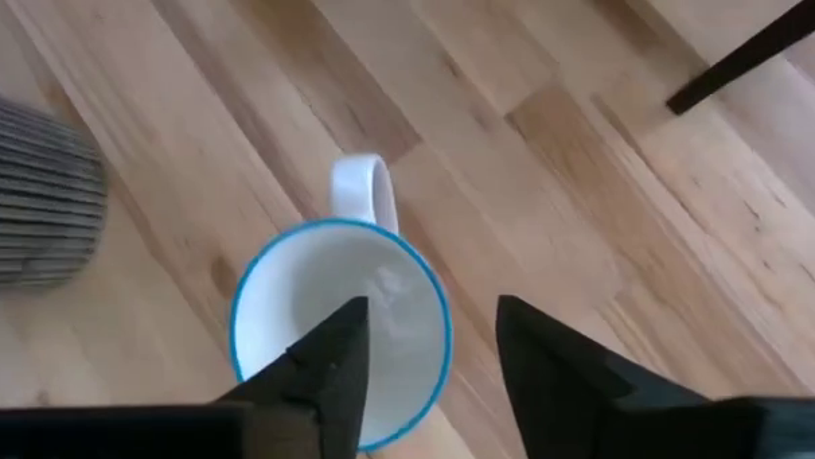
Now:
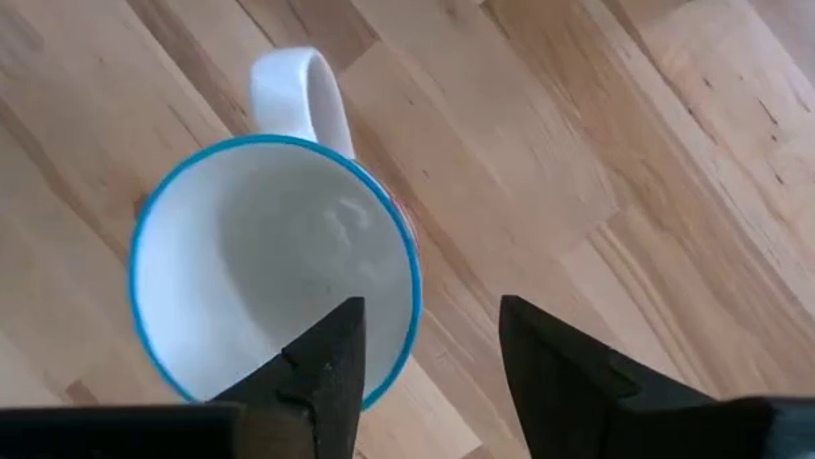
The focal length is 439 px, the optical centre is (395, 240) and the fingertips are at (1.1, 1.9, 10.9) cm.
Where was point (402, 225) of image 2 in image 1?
[440, 291]
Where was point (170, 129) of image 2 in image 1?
[248, 208]
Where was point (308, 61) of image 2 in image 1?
[373, 165]
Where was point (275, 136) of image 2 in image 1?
[348, 220]
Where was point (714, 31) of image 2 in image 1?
[699, 142]
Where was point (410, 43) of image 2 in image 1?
[446, 145]
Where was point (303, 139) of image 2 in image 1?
[367, 222]
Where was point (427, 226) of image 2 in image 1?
[458, 298]
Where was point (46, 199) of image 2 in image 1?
[141, 260]
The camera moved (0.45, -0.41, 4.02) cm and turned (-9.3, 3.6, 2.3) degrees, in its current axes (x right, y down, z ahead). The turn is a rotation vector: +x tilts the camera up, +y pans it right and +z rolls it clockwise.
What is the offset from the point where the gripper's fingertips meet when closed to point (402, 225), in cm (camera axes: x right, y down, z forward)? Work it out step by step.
Same point in image 1: (440, 291)
Lens distortion: small
Without the rotation = (440, 291) rotated by (9.3, -3.6, -2.3) degrees = (413, 218)
Shift in x = 413 - 402 = 11 px
Pixels from centre = 413 - 395 = 18 px
Depth = (focal length * move right - pixels from centre * move ahead) / shift = (439 * 0.45 - 18 * 4.02) / 11 = (197.55 - 72.36) / 11 = 125.19 / 11 = 11.4 cm
Right of the camera = (x - centre x) * depth / focal length = (402 - 395) * 11.4 / 439 = 0.2 cm
Down from the camera = (y - centre y) * depth / focal length = (225 - 240) * 11.4 / 439 = -0.4 cm
From the fingertips = (right, down, depth) - fingertips = (0.2, -0.4, 11.4) - (1.1, 1.9, 10.9) = (-0.9, -2.3, 0.5) cm
Would the fingertips close on that exact spot? no
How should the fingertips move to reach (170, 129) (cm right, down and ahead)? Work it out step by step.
Same point in image 1: (248, 208)
Lens distortion: small
Without the rotation = (248, 208) rotated by (9.3, -3.6, -2.3) degrees = (210, 140)
Shift in x = 210 - 170 = 40 px
Pixels from centre = 210 - 395 = -185 px
Depth = (focal length * move right - pixels from centre * move ahead) / shift = (439 * 0.45 - (-185) * 4.02) / 40 = (197.55 - (-743.7)) / 40 = 941.25 / 40 = 23.5 cm
Right of the camera = (x - centre x) * depth / focal length = (170 - 395) * 23.5 / 439 = -12.0 cm
Down from the camera = (y - centre y) * depth / focal length = (129 - 240) * 23.5 / 439 = -5.9 cm
From the fingertips = (right, down, depth) - fingertips = (-12.0, -5.9, 23.5) - (1.1, 1.9, 10.9) = (-13.1, -7.8, 12.6) cm
Would the fingertips close on that exact spot? no
